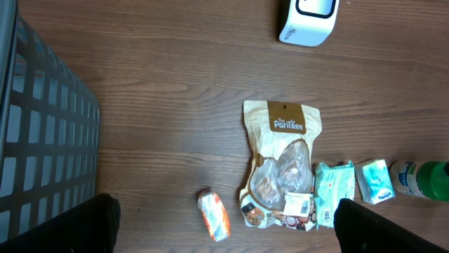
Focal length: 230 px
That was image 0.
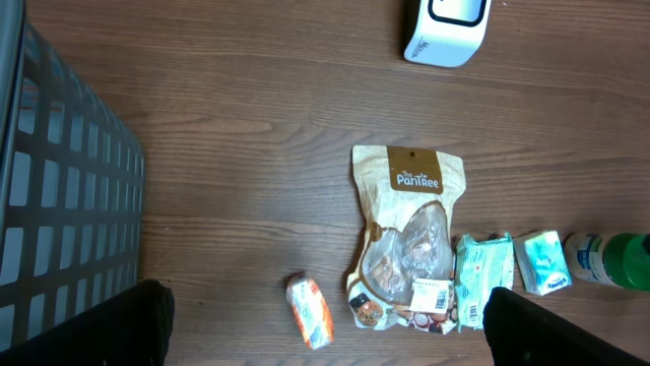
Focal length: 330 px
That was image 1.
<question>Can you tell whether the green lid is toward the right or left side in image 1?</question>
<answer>right</answer>
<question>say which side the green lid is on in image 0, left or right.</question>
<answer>right</answer>
